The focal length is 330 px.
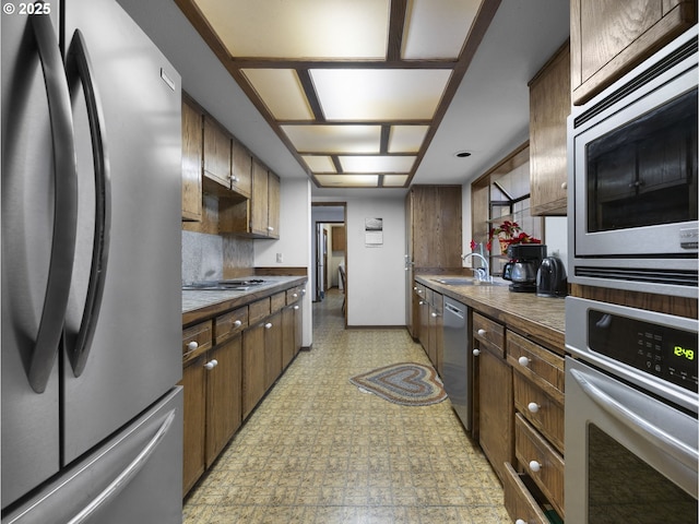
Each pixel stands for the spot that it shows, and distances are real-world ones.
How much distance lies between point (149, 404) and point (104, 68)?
0.78 m

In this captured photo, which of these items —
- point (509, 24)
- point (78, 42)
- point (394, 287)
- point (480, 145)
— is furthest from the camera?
point (394, 287)

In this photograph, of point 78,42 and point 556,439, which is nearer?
point 78,42

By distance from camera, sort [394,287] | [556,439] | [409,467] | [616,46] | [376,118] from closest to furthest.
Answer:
1. [616,46]
2. [556,439]
3. [409,467]
4. [376,118]
5. [394,287]

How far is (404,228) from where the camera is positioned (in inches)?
207

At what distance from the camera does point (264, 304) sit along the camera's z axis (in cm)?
244

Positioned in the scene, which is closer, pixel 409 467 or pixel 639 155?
pixel 639 155

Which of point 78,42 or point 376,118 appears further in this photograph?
point 376,118

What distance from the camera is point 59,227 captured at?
0.53 metres

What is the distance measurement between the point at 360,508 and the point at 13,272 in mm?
1530

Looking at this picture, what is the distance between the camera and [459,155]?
3.13 meters

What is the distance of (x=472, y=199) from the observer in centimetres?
400

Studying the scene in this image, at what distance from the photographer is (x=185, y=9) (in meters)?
1.29

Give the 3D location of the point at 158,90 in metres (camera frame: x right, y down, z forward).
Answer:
(-0.51, -0.46, 0.89)

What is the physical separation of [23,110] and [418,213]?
416 centimetres

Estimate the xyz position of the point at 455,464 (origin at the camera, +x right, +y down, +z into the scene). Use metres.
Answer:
(0.56, 1.07, 1.76)

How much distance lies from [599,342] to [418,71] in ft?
5.13

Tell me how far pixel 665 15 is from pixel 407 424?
7.26ft

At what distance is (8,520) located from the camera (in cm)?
48

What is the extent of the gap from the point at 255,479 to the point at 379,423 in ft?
2.88

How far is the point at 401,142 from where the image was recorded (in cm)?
282

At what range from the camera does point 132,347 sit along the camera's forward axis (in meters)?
0.76

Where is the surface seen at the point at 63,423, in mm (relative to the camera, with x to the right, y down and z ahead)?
(-504, 284, 586)
